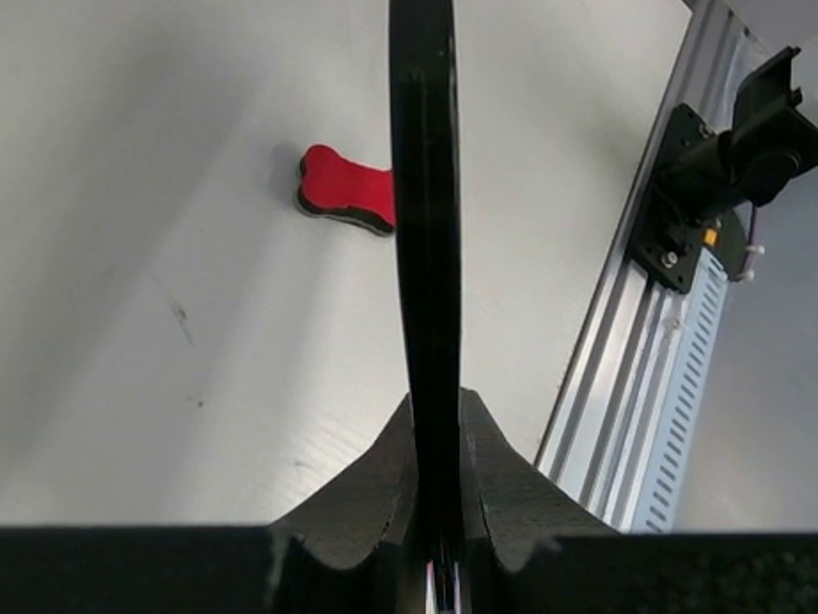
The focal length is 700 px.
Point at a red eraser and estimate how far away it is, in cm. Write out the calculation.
Pixel: (338, 188)
Endpoints: (341, 218), (356, 163)
Span in pixels = √((356 - 341)² + (218 - 163)²) = 57 px
Physical span ≈ 3.5 cm
Distance = focal length × physical span / span in pixels = 700 × 3.5 / 57 = 43.0 cm
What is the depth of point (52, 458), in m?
0.310
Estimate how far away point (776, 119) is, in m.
0.502
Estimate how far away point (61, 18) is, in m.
0.364
